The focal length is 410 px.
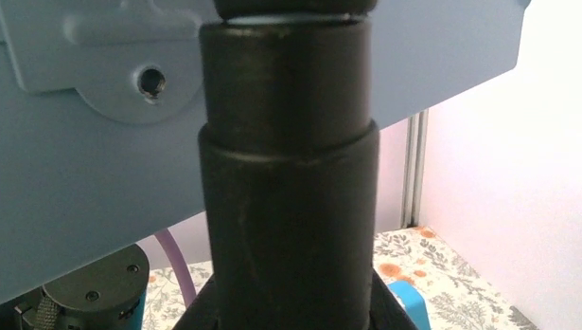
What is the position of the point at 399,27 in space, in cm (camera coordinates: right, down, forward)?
(3.7, -4.7, 13.6)

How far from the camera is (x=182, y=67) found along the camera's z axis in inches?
3.31

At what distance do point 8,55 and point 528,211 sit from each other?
2.287ft

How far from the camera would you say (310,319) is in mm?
62

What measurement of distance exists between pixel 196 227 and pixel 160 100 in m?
0.784

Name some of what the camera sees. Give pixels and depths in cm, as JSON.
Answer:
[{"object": "desk bracket", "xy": [77, 41], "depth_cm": 7.1}]

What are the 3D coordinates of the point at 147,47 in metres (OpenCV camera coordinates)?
(-0.028, -0.023, 0.078)

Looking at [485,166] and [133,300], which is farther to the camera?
[485,166]

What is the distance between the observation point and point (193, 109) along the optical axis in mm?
89

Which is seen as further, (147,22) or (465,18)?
(465,18)

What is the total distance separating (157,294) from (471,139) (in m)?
0.622

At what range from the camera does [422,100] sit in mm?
155

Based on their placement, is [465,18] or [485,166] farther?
[485,166]

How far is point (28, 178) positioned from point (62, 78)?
0.062ft

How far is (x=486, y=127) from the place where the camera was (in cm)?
68.9

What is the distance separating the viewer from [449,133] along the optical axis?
31.24 inches

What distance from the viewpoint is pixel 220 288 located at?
2.59 inches

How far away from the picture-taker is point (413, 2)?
0.136 m
